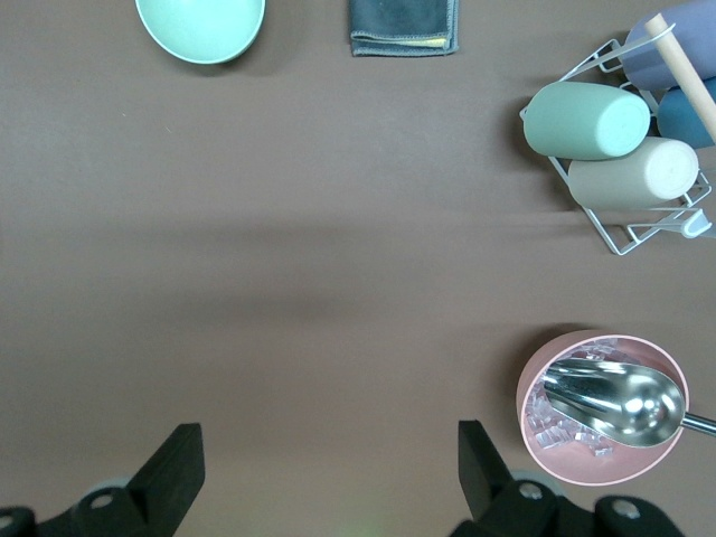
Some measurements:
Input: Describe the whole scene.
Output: A plain grey-brown surface is seen from above, with a mint green bowl and a folded cloth along the top edge. On the right, a white wire rack holds cups in green, white, blue and purple, and below it a pink bowl contains clear ice-like cubes and a metal scoop. Two black gripper fingers reach in from the bottom edge.
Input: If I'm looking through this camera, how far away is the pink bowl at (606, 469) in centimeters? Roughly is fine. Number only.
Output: 54
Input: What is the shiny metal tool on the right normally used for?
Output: Scooping ice or dry food
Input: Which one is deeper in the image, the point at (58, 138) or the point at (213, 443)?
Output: point at (213, 443)
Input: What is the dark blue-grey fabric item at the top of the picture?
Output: It is a folded cloth.
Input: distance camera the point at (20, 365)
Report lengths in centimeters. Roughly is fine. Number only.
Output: 59
